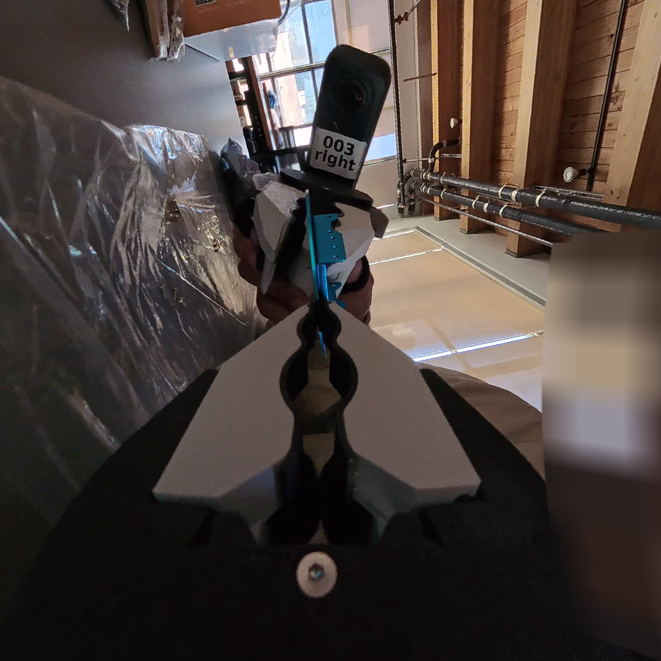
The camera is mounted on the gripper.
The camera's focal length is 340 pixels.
Input: Please tell me the depth of the point at (164, 203) as seen from the camera. Report lengths in meters.
Output: Approximately 0.18 m
Input: I need to know which of the point at (451, 330) and the point at (494, 511) is farther from the camera.
Output: The point at (451, 330)
Input: What's the difference between how far the point at (463, 161) is and how far the point at (148, 436) is from the camera, in meters?
Output: Approximately 4.60 m
Input: Give the depth of the point at (488, 349) relative to the camera. Report lengths in meters.
Output: Approximately 2.85 m
Input: Give the 3D distance separating the point at (494, 511) and the point at (463, 161). Report lengths in meters.
Output: Approximately 5.44 m
